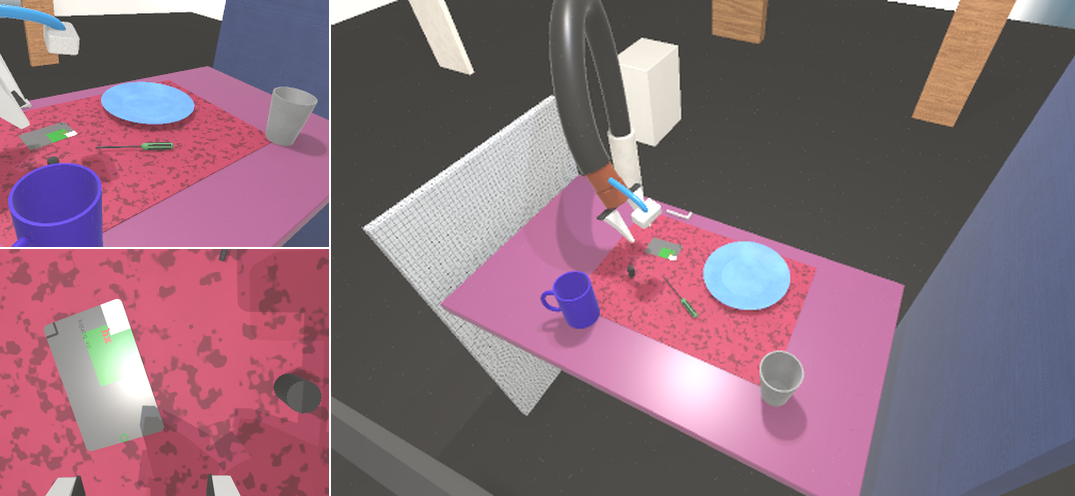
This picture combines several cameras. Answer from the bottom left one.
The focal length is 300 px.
The cap @ (x=298, y=393) and the card @ (x=104, y=376) are 0.112 m apart.
Between the surface at (x=307, y=295) and the surface at (x=328, y=295), the distance is 0.011 m.
Measured in 3D, the distance from the surface at (x=65, y=354) to the surface at (x=5, y=323) is 0.045 m.
Looking through the camera, the cap @ (x=298, y=393) is about 0.145 m away.
The distance from the camera to the surface at (x=123, y=272) is 0.177 m.
